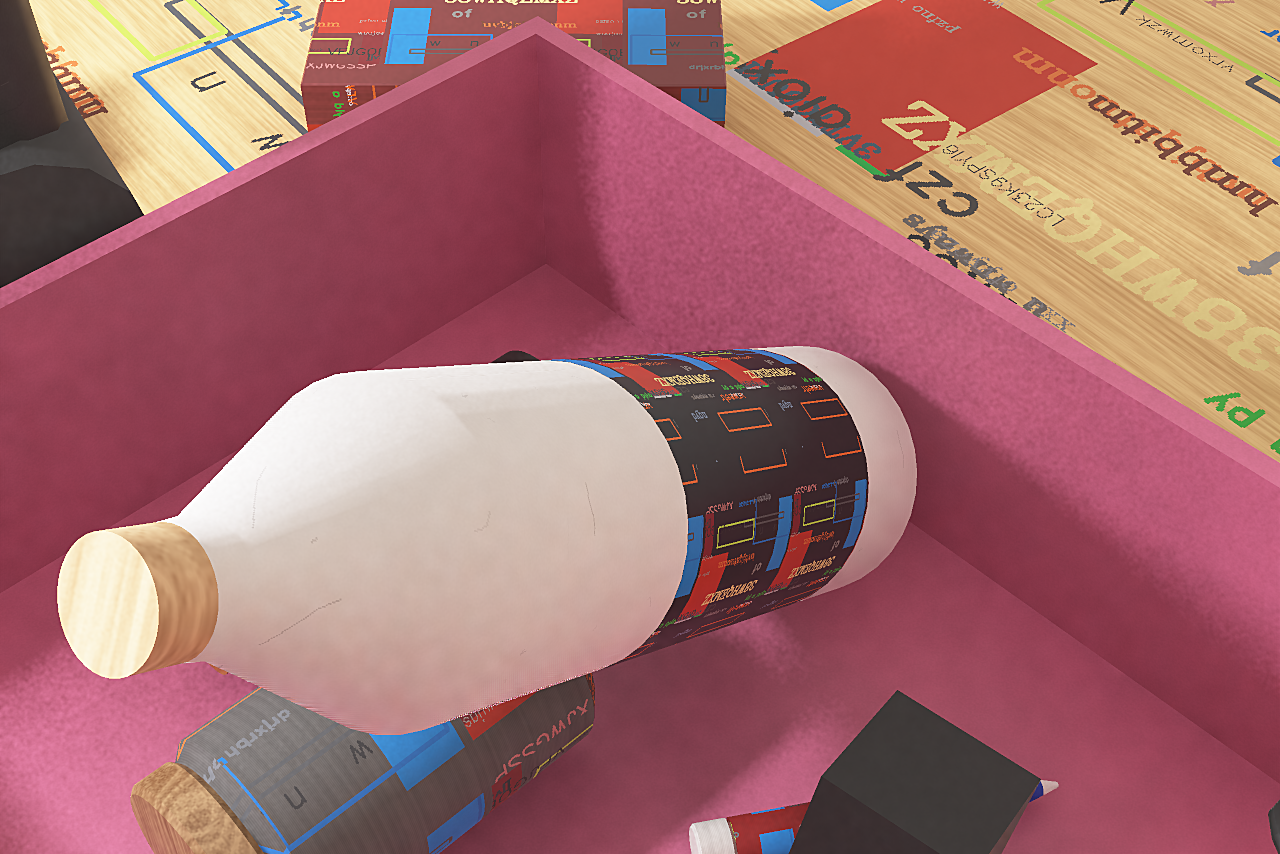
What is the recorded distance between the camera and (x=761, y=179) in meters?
0.60

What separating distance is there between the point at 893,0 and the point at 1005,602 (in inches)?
15.93

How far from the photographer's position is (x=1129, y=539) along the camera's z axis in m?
0.55

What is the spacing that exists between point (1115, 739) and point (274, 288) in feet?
1.12

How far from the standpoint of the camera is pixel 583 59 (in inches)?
25.33

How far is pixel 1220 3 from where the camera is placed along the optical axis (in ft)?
2.93

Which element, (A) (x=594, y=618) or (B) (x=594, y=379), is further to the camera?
(B) (x=594, y=379)

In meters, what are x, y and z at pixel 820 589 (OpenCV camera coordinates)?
(0.060, 0.054, 0.560)

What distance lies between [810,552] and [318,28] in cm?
37.2

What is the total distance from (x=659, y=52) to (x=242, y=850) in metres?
0.41

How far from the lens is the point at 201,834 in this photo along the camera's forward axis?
1.526 ft

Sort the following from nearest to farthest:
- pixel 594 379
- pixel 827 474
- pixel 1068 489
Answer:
pixel 594 379
pixel 827 474
pixel 1068 489

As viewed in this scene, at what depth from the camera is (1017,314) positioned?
1.787 ft

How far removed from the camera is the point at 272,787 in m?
0.47

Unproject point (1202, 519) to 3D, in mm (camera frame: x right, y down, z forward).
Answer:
(174, 29, 523)

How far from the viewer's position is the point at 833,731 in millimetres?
572

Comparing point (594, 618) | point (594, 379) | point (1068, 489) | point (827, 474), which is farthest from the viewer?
point (1068, 489)

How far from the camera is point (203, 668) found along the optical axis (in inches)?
23.18

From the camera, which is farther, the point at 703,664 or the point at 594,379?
the point at 703,664

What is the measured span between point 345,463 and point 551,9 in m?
0.44

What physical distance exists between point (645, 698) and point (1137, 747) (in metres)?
0.17

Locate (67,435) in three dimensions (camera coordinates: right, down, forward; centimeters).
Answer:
(-20.1, 0.3, 59.3)

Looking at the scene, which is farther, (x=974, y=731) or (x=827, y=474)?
(x=974, y=731)
